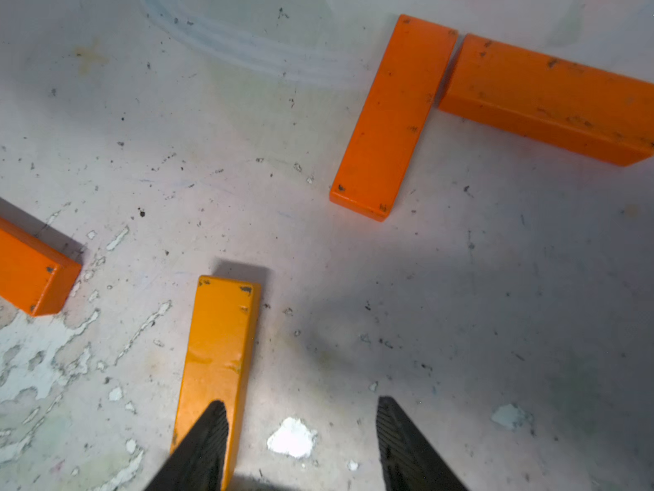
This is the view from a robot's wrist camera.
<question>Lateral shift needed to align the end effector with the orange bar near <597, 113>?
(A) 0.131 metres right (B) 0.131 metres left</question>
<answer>(A)</answer>
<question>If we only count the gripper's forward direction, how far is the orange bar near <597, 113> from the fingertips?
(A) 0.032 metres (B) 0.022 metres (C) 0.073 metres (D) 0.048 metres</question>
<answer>(C)</answer>
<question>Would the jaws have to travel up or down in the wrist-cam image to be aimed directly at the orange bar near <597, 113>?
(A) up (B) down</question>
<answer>(A)</answer>
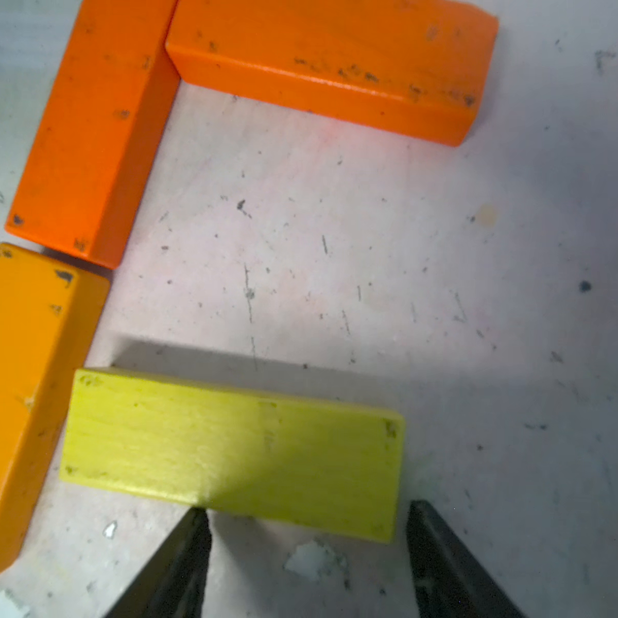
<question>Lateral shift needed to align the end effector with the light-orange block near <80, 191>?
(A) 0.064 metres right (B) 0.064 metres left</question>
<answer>(B)</answer>
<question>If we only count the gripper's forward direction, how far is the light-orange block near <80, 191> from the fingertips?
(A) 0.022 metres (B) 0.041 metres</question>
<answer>(B)</answer>
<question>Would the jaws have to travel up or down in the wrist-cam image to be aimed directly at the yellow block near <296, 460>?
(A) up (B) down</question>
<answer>(A)</answer>
